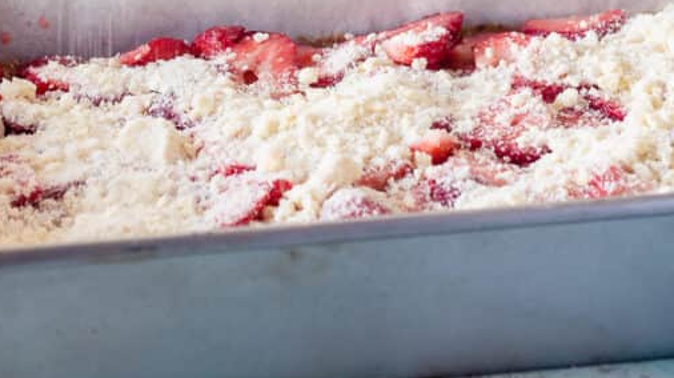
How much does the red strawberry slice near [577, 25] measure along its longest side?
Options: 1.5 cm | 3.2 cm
3.2 cm

